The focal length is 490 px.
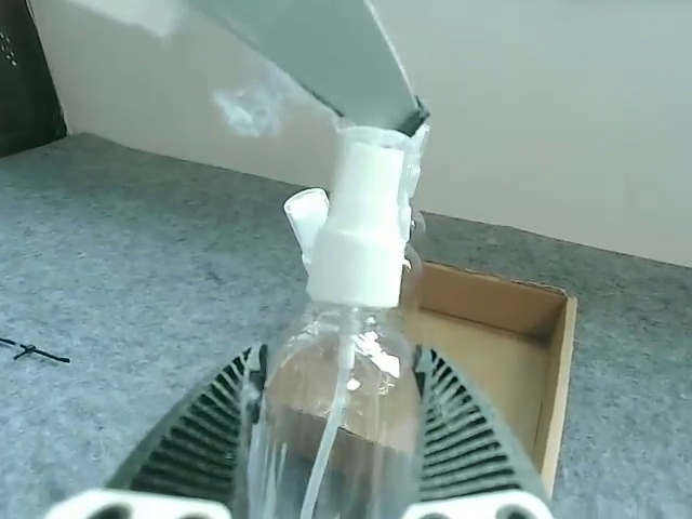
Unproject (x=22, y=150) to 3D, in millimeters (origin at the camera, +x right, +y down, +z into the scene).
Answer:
(-448, -146, 650)

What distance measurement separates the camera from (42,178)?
0.568 m

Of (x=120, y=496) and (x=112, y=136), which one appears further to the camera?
(x=112, y=136)

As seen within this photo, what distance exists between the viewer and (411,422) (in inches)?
4.38

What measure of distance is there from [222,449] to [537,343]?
0.284 meters

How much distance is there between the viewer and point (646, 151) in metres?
0.392

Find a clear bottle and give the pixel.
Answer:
(341,423)

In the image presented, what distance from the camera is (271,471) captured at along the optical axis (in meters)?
0.106

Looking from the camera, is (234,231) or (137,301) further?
(234,231)

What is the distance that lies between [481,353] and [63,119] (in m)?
0.666

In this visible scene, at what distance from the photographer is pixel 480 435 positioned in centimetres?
8.9

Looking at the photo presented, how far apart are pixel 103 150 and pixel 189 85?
0.172m

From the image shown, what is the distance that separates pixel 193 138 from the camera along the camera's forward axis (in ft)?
1.974

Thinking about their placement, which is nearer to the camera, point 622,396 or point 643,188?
point 622,396

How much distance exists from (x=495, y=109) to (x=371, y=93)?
1.170ft

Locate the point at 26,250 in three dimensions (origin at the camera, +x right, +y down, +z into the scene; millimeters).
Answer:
(-297, -9, 437)

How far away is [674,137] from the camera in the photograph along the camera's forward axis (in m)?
0.379

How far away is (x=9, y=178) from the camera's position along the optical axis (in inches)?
22.34
